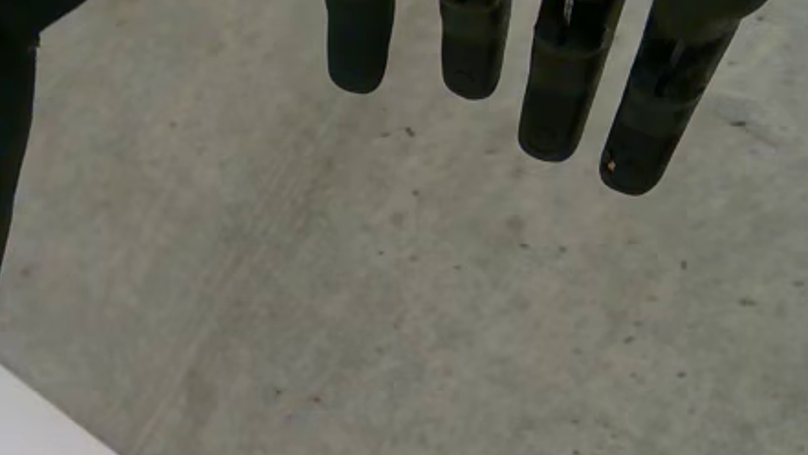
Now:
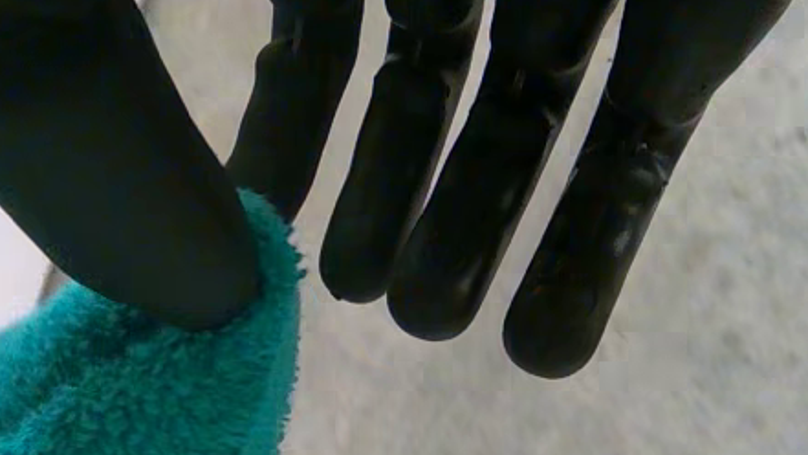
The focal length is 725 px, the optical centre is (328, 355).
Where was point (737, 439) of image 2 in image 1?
[503, 317]
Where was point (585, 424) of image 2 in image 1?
[374, 288]
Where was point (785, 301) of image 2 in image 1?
[565, 195]
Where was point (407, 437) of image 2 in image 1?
[205, 282]
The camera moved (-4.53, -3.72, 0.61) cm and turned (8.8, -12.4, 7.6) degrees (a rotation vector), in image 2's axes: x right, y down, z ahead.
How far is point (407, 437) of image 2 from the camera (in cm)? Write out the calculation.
Same point in image 1: (205, 282)
Lens distortion: small
Without the rotation = (205, 282) rotated by (-8.8, 12.4, -7.6) degrees = (362, 400)
Shift in x = 362 − 407 = -45 px
Pixels from centre = 362 − 328 = 34 px
Depth = (focal length × move right − pixels from centre × move ahead) / shift = (725 × (-4.53) − 34 × 0.61) / (-45) = (-3284.25 − 20.74) / (-45) = -3304.99 / (-45) = 73.4 cm
